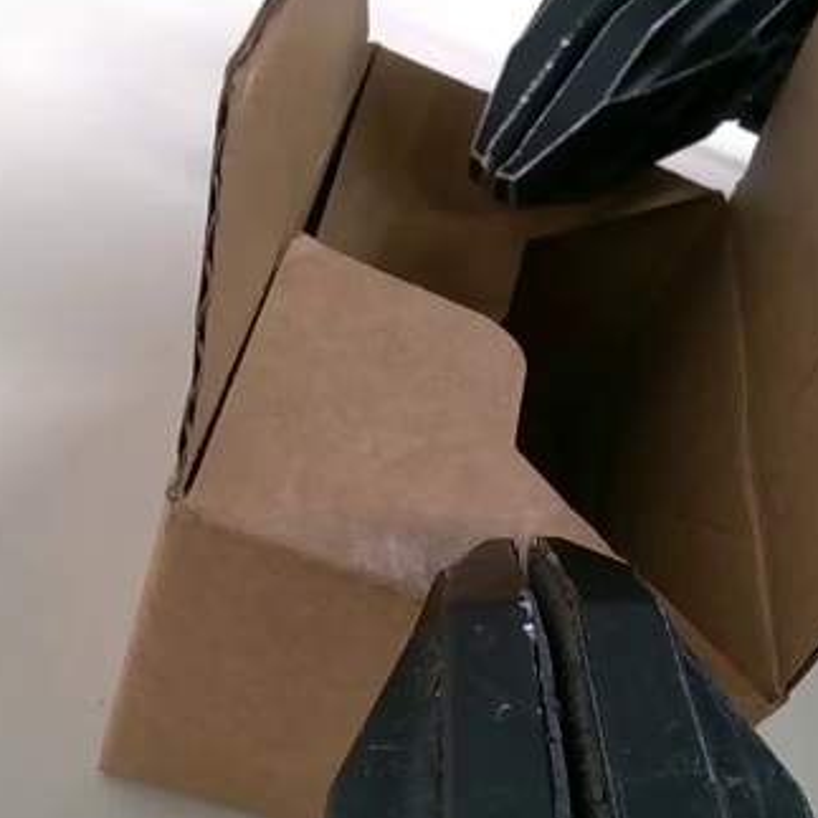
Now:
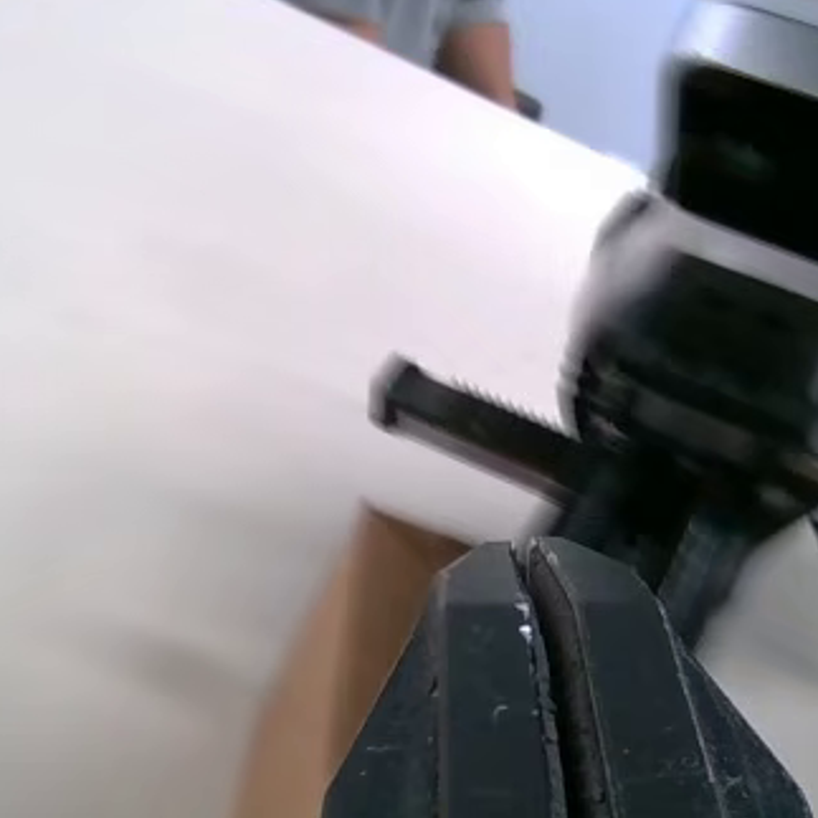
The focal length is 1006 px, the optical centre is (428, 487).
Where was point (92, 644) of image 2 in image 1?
[110, 231]
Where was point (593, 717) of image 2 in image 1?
on the gripper
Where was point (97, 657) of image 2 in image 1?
[115, 242]
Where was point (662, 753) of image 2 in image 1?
on the gripper
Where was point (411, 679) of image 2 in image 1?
on the gripper
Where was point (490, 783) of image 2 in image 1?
on the gripper
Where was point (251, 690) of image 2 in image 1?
hidden
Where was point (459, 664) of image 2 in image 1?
on the gripper
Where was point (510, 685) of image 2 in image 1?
on the gripper
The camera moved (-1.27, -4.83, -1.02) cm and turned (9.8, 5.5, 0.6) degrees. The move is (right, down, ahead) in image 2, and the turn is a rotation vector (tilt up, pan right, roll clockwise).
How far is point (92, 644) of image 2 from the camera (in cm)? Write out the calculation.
In image 1: (110, 231)
Lens distortion: small
With the camera's turn undone = (110, 231) rotated by (-9.8, -5.5, -0.6) degrees = (9, 406)
Shift in y = 406 − 644 = -238 px
Pixels from centre = 406 − 487 = -81 px
Depth = (focal length × move down − pixels from centre × move ahead) ÷ shift = (1006 × (-4.83) − (-81) × (-1.02)) ÷ (-238) = (-4858.98 − 82.62) ÷ (-238) = -4941.6 ÷ (-238) = 20.8 cm
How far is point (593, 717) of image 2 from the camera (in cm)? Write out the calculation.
In image 1: it moves with the camera, so can't triangulate
Depth ≈ 6.5 cm
